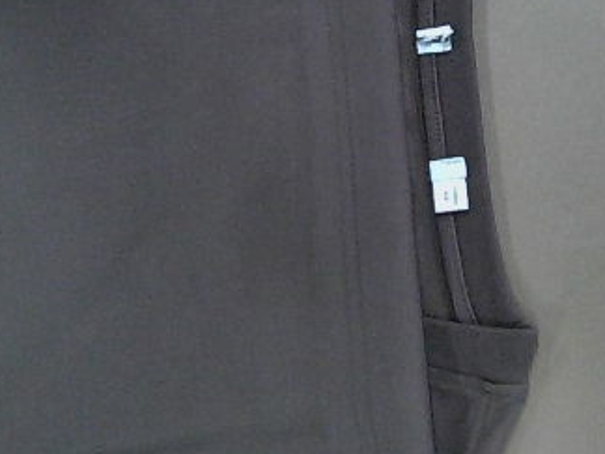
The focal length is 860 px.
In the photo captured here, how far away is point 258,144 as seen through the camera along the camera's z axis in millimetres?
337

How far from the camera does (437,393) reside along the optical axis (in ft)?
0.984

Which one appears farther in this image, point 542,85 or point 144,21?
point 144,21

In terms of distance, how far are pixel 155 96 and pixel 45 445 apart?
14.9 centimetres

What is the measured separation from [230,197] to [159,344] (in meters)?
0.065

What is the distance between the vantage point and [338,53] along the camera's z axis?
32.4 centimetres

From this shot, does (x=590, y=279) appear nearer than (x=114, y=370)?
Yes

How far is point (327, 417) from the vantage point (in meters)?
0.317

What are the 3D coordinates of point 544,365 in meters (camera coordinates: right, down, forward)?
(0.081, 0.047, 0.285)

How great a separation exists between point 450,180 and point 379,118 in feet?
0.118

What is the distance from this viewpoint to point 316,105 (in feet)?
1.073

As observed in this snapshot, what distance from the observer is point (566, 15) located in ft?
0.949

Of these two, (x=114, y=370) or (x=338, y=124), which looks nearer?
(x=338, y=124)

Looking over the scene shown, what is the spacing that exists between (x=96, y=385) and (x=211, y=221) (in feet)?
0.271

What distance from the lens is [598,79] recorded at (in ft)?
0.929

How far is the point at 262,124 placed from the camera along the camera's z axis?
337 millimetres

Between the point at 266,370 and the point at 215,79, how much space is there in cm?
11.6

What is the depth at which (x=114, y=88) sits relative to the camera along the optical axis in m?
0.371

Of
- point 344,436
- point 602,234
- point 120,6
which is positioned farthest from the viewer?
point 120,6

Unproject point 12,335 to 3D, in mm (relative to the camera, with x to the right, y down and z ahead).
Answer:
(-121, 45, 384)

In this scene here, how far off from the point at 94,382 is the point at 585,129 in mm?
217

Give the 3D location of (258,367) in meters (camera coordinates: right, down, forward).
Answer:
(-0.016, 0.052, 0.331)

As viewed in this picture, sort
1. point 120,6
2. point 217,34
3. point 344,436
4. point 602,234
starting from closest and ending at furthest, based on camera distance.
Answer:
point 602,234 → point 344,436 → point 217,34 → point 120,6
